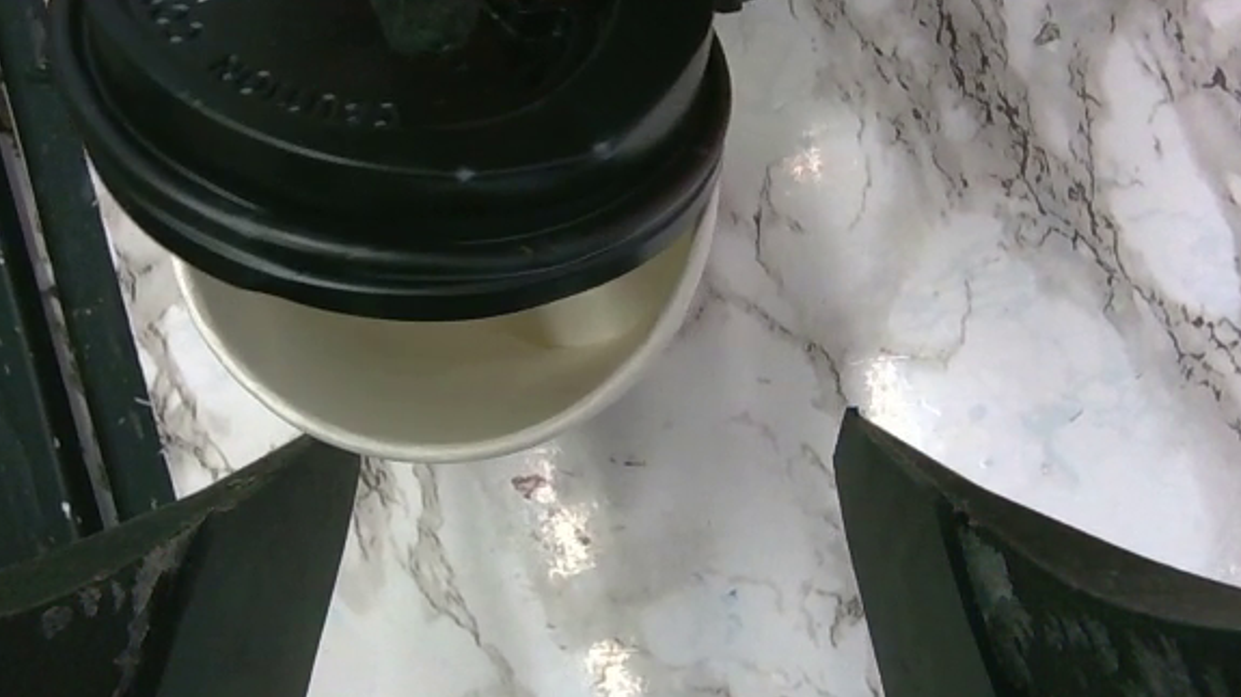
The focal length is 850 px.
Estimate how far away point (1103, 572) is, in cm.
8.2
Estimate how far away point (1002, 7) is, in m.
0.22
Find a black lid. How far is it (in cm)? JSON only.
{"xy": [326, 169], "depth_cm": 8.5}
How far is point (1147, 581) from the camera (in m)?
0.08
